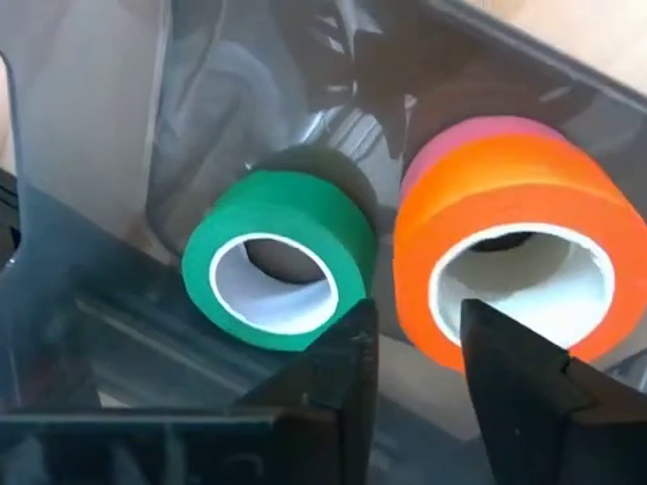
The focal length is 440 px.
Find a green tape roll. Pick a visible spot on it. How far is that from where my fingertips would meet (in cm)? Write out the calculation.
Where the fingertips would meet: pixel (418, 322), depth ≈ 11.0 cm
Green tape roll: pixel (286, 208), depth ≈ 13.0 cm
Ahead = object depth − fingertip depth = 13.0 − 11.0 = 2.0 cm
Right of the fingertips ≈ -3.7 cm
Down from the fingertips ≈ -3.0 cm
Straight-line distance = √(ahead² + right² + down²) = √(2.0² + (-3.7)² + (-3.0)²) = 5.2 cm
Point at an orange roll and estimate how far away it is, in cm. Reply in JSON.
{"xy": [514, 183], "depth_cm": 10.0}
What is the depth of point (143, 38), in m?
0.129
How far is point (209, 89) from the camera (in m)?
0.137
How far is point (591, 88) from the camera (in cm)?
13.1
